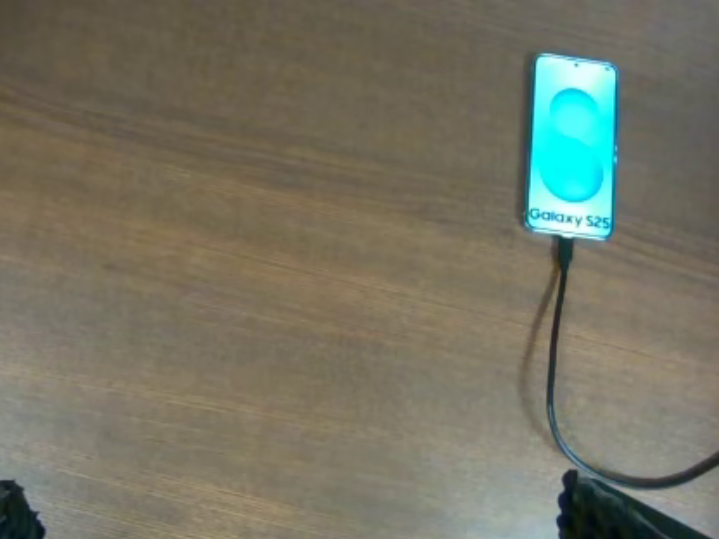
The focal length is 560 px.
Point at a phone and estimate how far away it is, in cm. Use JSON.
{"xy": [574, 87], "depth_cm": 44.5}
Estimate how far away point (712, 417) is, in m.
0.43
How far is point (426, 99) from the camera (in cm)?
43.8
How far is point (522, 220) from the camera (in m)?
0.43
